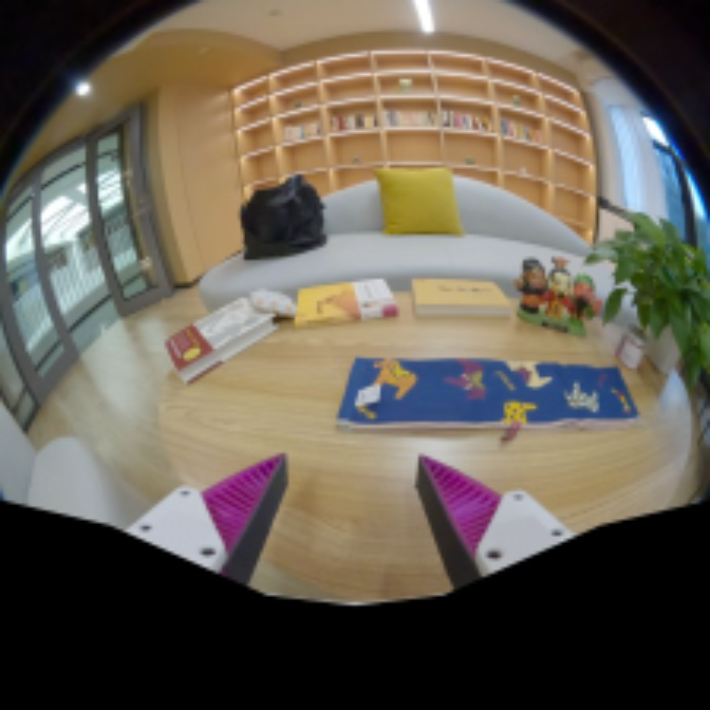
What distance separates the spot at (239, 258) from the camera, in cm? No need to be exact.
122 centimeters
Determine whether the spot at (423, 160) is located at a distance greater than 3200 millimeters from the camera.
no
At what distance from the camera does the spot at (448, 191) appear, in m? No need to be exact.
1.17 meters
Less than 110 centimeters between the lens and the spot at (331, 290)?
yes
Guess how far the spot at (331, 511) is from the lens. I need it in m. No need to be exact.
0.25 meters
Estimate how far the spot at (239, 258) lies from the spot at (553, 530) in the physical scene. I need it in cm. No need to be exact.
143 centimeters
